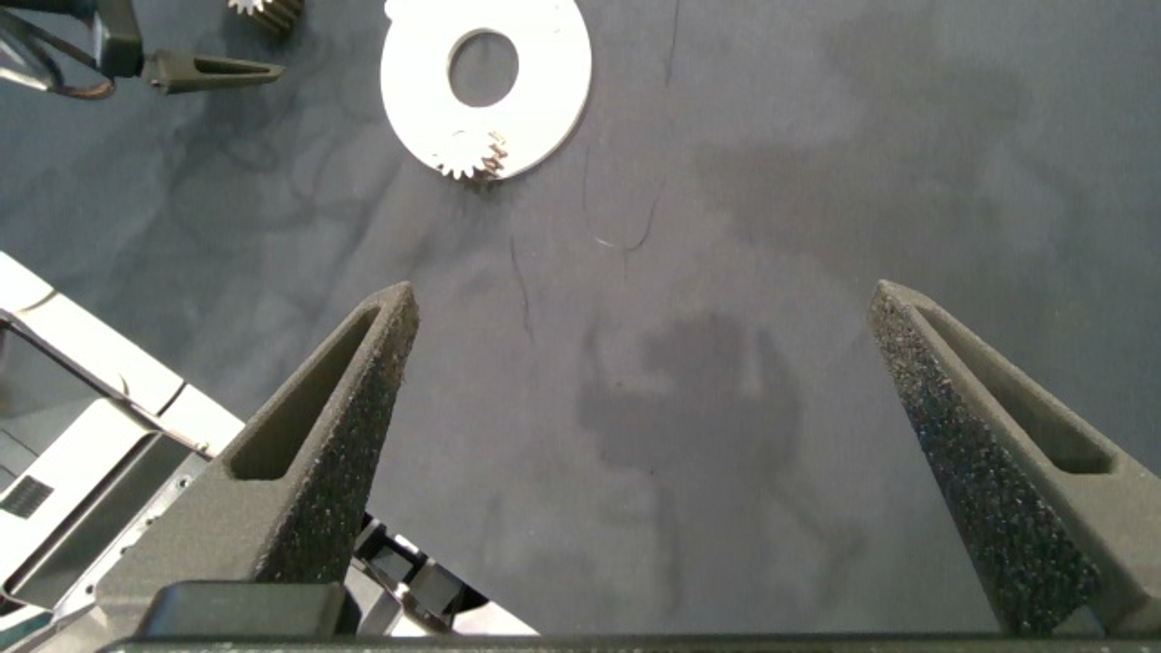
[request] Judging by the image, how wide do you think the small silvery planetary gear near (468, 156) is?
a) 0.8 centimeters b) 1.8 centimeters c) 2.9 centimeters d) 1.2 centimeters
[reply] c) 2.9 centimeters
